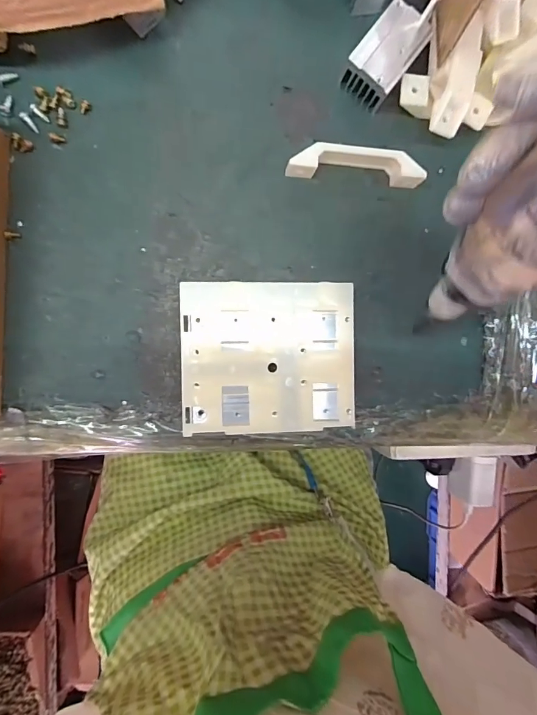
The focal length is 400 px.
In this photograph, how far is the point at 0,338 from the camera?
29.1 cm

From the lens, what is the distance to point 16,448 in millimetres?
305

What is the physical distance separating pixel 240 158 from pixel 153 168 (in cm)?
6.9

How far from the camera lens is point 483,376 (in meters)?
0.343

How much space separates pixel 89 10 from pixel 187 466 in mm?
410

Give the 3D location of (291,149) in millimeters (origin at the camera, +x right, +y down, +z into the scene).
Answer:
(19, -166, 317)

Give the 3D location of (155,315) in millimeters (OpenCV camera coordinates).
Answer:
(-88, -32, 307)

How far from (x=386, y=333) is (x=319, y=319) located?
7.3 centimetres

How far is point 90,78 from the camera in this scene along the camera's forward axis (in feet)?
0.984

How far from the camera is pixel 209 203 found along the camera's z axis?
1.017 feet

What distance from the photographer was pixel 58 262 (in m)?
0.305

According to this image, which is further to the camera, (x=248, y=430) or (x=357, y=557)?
(x=357, y=557)

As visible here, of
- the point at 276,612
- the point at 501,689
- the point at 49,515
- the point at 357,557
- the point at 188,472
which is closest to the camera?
the point at 501,689

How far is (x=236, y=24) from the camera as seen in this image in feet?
1.014

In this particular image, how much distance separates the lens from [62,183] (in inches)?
11.86

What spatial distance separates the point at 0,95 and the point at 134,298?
0.174 meters

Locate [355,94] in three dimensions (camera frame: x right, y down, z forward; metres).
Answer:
(0.070, -0.213, 0.320)

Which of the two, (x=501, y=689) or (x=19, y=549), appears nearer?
(x=501, y=689)

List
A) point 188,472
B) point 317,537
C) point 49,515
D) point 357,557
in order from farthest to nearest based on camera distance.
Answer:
point 49,515
point 188,472
point 317,537
point 357,557

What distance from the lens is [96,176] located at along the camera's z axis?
0.304m

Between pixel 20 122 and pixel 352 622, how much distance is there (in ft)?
1.372

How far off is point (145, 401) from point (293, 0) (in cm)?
33.7

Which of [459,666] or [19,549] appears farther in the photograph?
[19,549]
